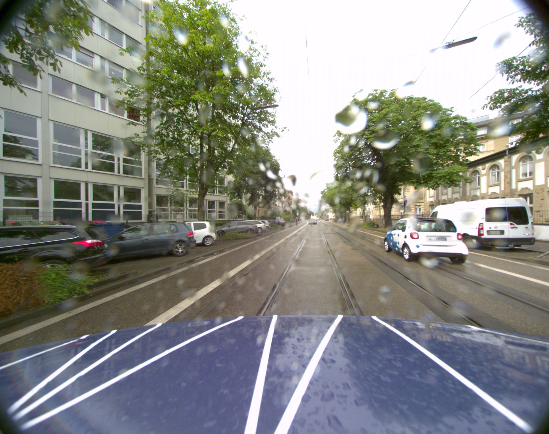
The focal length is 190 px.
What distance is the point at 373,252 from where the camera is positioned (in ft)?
30.5

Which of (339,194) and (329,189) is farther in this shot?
(329,189)

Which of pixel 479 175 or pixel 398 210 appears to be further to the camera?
pixel 398 210

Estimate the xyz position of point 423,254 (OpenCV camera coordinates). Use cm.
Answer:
(442, 104, 576)

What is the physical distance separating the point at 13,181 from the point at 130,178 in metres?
6.13

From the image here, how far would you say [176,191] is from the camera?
2229cm

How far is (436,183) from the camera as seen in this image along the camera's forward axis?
53.8 feet

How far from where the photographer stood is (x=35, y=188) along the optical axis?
13.2 meters

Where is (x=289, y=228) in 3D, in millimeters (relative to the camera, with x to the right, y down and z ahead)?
(2166, 1468, 29839)

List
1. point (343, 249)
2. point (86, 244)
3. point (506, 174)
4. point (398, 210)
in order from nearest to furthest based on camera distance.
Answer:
point (86, 244) < point (343, 249) < point (506, 174) < point (398, 210)

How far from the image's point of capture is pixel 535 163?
16728 mm

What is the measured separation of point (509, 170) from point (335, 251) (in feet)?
75.2

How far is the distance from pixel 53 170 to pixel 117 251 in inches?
434

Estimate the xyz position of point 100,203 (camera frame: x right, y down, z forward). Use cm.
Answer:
(-1294, -114, 1427)

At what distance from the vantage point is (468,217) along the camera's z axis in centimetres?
983

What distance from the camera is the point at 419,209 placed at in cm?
4129

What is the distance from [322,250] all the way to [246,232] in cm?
942

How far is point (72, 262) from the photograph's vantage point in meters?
4.84

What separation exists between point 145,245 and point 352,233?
17858 millimetres

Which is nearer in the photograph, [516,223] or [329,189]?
[516,223]

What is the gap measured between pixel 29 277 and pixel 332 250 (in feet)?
31.7

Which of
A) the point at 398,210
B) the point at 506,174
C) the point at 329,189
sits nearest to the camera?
the point at 506,174

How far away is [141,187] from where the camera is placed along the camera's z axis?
53.2ft
